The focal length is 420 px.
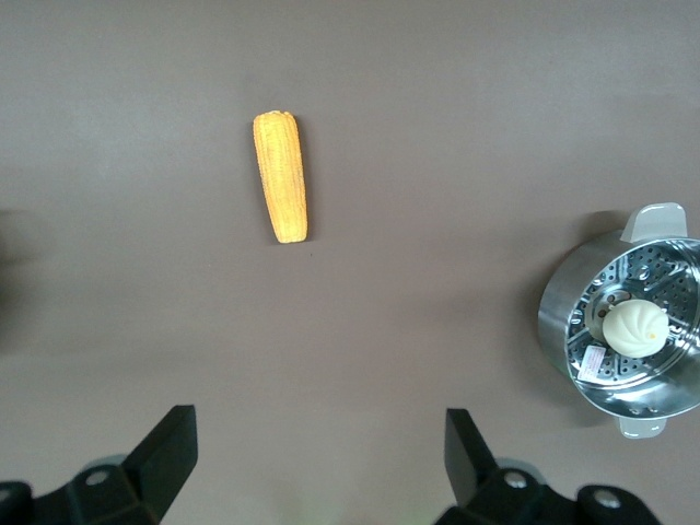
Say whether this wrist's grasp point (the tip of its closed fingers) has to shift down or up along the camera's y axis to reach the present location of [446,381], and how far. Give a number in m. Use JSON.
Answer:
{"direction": "down", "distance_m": 0.110}

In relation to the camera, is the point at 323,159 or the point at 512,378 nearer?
the point at 323,159

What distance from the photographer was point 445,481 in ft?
2.144

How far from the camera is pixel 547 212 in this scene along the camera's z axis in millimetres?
559

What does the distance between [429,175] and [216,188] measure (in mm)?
272

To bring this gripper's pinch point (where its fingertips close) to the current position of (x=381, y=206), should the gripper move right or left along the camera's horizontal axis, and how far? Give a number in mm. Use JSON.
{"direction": "right", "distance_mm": 47}

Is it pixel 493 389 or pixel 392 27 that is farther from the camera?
pixel 493 389

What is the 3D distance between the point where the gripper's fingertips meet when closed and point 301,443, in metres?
0.512

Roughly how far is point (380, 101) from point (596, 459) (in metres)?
0.628

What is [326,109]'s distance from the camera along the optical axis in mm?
519

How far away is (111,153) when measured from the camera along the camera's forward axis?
1.709ft

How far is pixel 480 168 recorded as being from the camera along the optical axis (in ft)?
1.780

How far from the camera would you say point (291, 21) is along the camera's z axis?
49.4cm

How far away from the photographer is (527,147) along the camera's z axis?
53.8 cm

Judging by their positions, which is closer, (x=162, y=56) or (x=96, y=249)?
(x=162, y=56)

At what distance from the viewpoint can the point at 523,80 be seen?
0.519 m

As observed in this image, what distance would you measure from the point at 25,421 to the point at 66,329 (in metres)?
0.160

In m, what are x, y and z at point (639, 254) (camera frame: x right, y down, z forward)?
(0.390, -0.014, 0.571)

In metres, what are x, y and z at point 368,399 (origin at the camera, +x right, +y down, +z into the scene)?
(0.022, 0.197, 0.614)

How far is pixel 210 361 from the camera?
59.1cm

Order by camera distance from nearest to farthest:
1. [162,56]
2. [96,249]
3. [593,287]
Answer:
[162,56], [96,249], [593,287]

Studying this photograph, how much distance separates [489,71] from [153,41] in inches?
15.87

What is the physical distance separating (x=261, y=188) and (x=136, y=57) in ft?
0.687

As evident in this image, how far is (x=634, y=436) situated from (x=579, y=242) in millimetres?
277

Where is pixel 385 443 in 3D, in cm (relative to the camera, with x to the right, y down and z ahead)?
(4.9, 26.9, 63.3)

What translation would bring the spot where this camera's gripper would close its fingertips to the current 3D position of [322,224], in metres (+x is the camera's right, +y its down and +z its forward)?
(-0.029, -0.111, 0.388)

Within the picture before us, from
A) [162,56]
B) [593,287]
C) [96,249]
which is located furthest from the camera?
[593,287]
